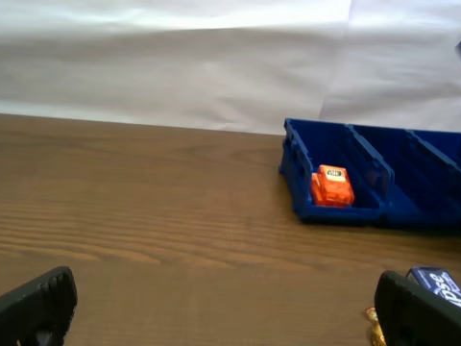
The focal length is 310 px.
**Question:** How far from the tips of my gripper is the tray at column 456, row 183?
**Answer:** approx. 40.9 centimeters

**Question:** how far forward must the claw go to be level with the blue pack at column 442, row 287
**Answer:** approx. 15.4 centimeters

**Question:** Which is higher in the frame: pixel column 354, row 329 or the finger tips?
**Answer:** the finger tips

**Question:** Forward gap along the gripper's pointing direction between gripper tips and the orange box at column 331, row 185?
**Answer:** approx. 28.2 centimeters

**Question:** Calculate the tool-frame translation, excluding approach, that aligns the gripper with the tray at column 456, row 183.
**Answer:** 27.5 centimeters to the right, 10.6 centimeters down

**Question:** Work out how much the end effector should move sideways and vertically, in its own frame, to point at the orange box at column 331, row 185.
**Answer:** 12.4 centimeters to the right, 11.5 centimeters down

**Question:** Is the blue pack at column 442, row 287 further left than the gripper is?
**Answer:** no

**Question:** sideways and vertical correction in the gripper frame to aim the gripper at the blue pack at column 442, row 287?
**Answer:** 20.1 centimeters to the right, 15.1 centimeters down

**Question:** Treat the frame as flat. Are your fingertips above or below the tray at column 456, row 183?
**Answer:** below

